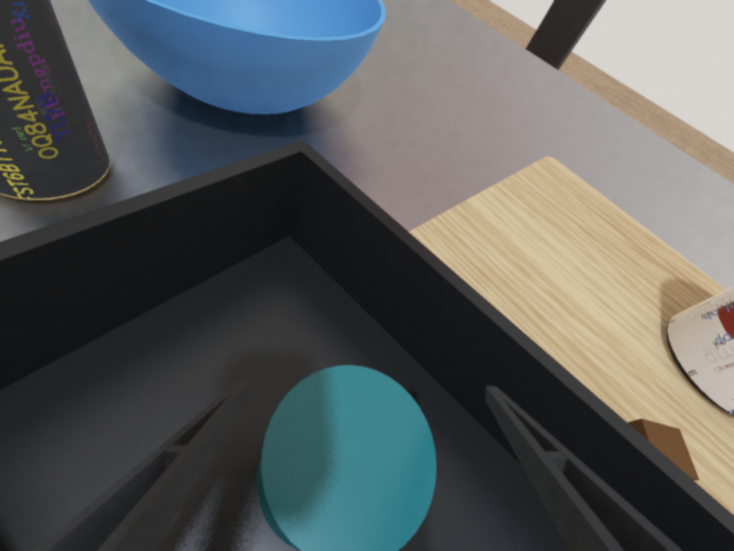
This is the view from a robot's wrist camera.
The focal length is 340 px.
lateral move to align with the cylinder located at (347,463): Left by 0.005 m
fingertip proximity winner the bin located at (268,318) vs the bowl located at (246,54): The bin
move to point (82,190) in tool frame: Left by 0.142 m, up by 0.060 m and forward by 0.086 m
